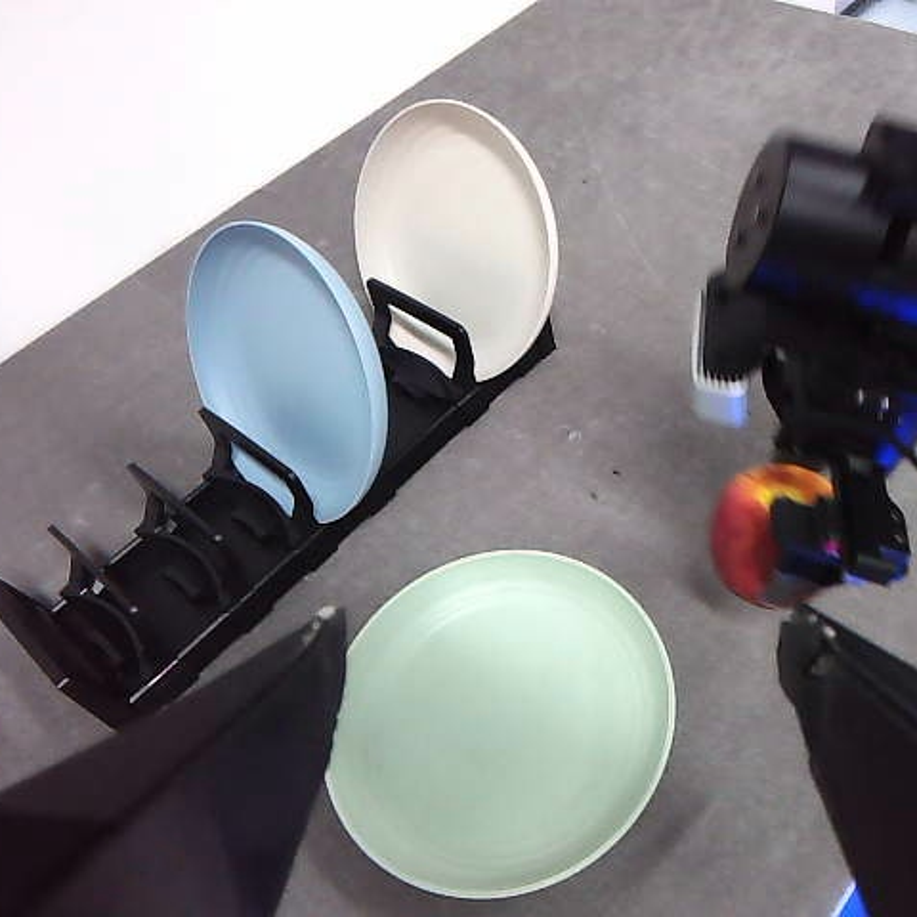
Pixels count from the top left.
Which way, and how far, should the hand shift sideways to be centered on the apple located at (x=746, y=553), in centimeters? Roughly 9.4 centimeters to the right.
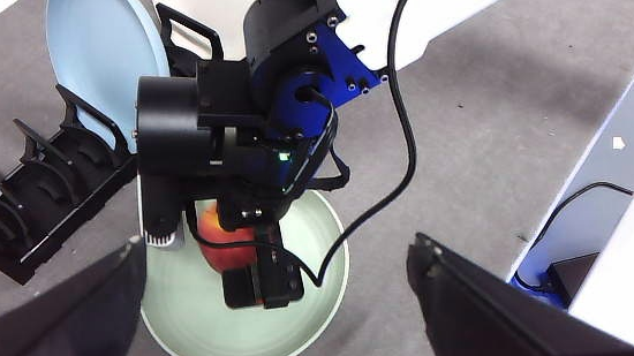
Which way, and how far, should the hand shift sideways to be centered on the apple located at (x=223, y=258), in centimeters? Roughly 4.8 centimeters to the left.
